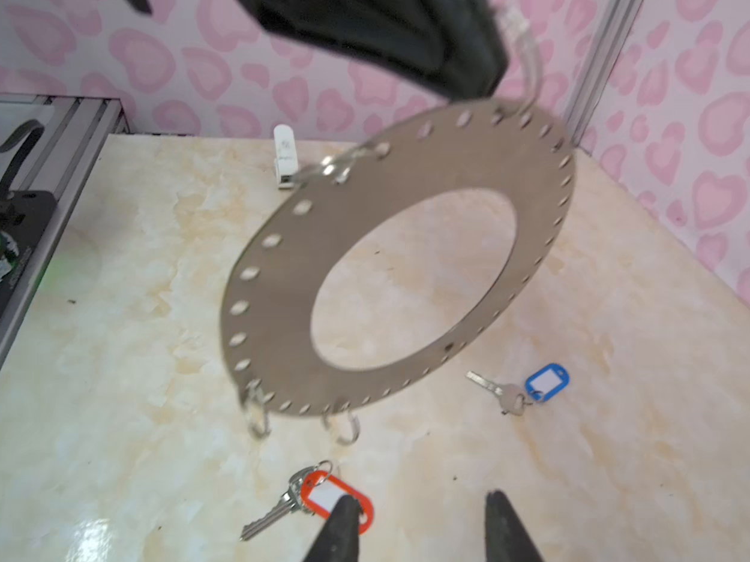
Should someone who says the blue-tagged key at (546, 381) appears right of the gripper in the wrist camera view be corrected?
No

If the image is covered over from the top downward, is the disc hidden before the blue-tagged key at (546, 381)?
Yes

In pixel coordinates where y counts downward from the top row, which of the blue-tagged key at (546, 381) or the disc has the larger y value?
The blue-tagged key

